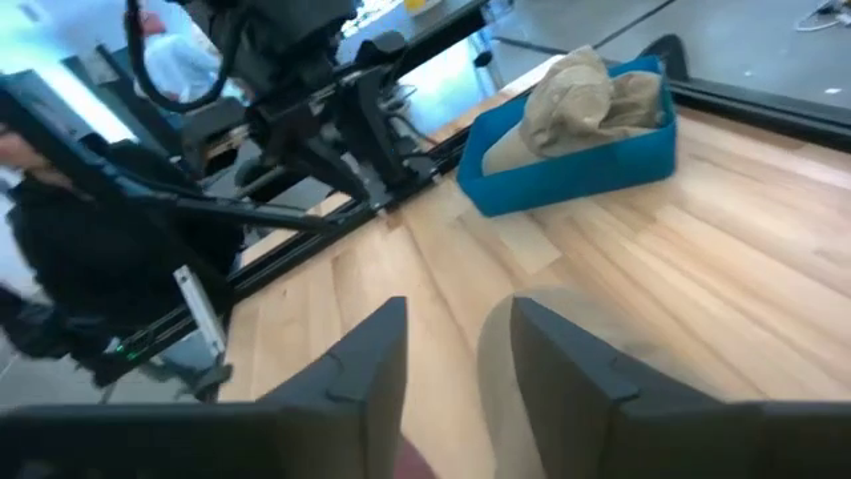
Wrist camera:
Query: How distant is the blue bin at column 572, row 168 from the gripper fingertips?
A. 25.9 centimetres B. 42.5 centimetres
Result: B.
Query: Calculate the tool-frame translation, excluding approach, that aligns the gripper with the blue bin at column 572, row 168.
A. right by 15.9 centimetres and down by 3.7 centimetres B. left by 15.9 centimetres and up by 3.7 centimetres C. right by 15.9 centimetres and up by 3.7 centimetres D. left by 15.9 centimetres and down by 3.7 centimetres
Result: A.
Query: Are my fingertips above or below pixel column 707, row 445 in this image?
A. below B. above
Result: B.
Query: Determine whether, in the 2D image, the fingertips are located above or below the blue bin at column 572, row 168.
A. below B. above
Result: A.
